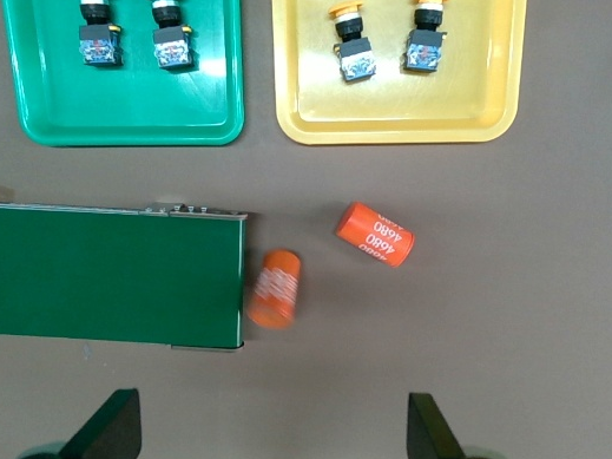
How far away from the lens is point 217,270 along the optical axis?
501mm

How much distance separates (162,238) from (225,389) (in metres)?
0.238

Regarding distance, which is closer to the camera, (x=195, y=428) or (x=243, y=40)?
(x=243, y=40)

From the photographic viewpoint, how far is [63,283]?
50.2cm

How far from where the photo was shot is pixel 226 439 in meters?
0.620

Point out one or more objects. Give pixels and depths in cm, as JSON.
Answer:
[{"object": "yellow tray", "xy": [400, 112], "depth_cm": 53.0}, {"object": "green tray", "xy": [123, 106], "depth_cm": 53.2}]

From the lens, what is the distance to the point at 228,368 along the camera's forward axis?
597mm

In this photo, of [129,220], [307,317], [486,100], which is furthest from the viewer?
[307,317]

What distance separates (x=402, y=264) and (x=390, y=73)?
226 mm

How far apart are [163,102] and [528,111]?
0.422 m

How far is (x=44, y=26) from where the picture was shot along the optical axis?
0.515m

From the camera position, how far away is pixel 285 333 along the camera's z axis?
58.6 centimetres

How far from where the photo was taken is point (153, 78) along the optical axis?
525 millimetres

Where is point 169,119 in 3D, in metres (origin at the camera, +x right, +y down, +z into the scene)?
(-0.159, -0.128, 0.534)

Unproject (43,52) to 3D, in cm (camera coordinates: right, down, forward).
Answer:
(-30.0, -20.2, 52.1)

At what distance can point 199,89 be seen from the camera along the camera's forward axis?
526 millimetres

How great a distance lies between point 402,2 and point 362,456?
0.576 m

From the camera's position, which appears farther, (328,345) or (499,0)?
(328,345)
